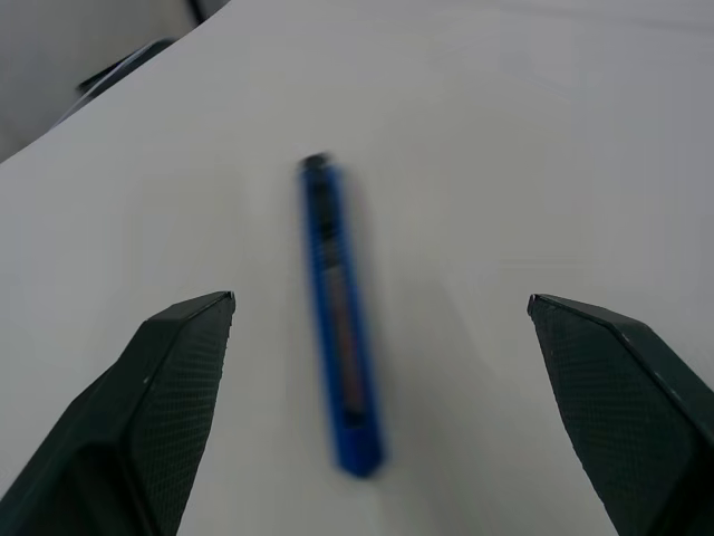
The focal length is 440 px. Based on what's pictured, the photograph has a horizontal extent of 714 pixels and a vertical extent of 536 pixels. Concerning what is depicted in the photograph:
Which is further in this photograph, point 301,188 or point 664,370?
point 301,188

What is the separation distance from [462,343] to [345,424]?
0.044m

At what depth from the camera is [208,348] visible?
0.085 meters

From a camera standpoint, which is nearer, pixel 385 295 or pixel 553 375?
pixel 553 375

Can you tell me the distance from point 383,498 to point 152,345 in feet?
0.243

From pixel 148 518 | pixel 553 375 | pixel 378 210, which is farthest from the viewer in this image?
pixel 378 210

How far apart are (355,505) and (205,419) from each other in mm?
51

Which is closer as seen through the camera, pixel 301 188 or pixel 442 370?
pixel 442 370

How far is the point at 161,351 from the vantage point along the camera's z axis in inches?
2.65

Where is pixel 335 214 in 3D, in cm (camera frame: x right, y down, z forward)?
(-0.9, -2.3, 18.5)

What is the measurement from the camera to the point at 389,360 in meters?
0.141

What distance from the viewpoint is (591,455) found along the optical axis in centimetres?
7.6

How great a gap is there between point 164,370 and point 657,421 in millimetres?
72

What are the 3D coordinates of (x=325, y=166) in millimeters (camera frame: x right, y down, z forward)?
(-14, -48, 205)

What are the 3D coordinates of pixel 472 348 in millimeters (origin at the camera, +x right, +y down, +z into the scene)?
(36, 25, 137)

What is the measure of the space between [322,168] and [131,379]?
15.7 centimetres

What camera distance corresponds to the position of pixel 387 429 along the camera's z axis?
126 mm

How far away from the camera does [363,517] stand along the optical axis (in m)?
0.108

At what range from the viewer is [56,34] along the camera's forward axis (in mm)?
845

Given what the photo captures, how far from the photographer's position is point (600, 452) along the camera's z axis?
0.074 meters

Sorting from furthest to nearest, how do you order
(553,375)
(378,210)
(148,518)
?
(378,210)
(553,375)
(148,518)

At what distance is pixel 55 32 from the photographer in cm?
84.4

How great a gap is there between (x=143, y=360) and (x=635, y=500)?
0.077 meters
